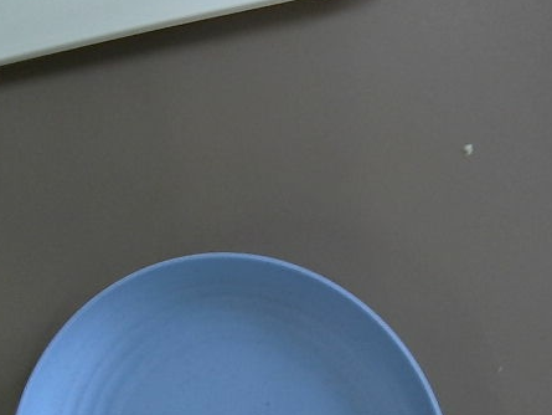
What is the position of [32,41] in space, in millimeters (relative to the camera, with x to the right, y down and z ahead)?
(-149, -101, 360)

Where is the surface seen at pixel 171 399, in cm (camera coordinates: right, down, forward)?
(-5.7, 10.5, 30.8)

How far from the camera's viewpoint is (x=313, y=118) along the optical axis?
331mm

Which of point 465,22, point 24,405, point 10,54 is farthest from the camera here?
point 10,54

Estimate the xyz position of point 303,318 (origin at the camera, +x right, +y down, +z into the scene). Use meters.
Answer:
(0.014, 0.059, 0.300)

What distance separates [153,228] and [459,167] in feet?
0.58

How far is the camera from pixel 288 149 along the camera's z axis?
329 mm

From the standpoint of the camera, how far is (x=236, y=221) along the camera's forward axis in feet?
1.07

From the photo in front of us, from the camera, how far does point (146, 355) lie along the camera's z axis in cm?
31.1

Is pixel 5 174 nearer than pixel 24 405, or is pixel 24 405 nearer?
pixel 24 405

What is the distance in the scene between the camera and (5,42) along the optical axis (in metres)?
0.36

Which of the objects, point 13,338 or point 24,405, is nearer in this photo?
point 24,405

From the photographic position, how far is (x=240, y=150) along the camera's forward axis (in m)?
0.33

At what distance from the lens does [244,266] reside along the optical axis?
294mm

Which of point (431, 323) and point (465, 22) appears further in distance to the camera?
point (465, 22)

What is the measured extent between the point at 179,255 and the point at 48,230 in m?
0.08

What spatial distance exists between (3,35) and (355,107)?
22.3cm

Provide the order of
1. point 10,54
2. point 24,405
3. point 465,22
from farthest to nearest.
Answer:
1. point 10,54
2. point 465,22
3. point 24,405

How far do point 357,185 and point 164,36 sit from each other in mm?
147

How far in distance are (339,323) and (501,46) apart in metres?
0.18

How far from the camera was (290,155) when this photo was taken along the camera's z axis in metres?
0.33

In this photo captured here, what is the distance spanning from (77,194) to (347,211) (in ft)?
0.52

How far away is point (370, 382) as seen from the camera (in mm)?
289
